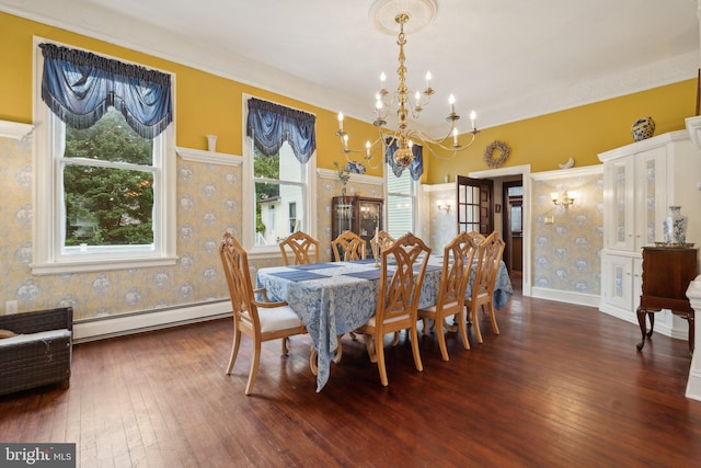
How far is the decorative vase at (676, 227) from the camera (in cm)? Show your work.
Edges: (675, 205), (674, 244)
Physical span ≈ 37.4 cm
Apparent span = sqrt((675 - 674)^2 + (244 - 205)^2) = 39 px
Focal length ≈ 330 px
Depth = focal length * physical span / apparent span = 330 * 37.4 / 39 = 316.5 cm
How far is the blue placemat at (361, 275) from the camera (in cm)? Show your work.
Edges: (342, 275), (380, 269)
Physical span ≈ 31.0 cm
Apparent span = sqrt((380 - 342)^2 + (275 - 269)^2) = 38 px
Depth = focal length * physical span / apparent span = 330 * 31.0 / 38 = 269.2 cm
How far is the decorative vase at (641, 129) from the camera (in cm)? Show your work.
Edges: (642, 117), (642, 140)
Physical span ≈ 28.3 cm
Apparent span = 140 - 117 = 23 px
Depth = focal length * physical span / apparent span = 330 * 28.3 / 23 = 406.0 cm
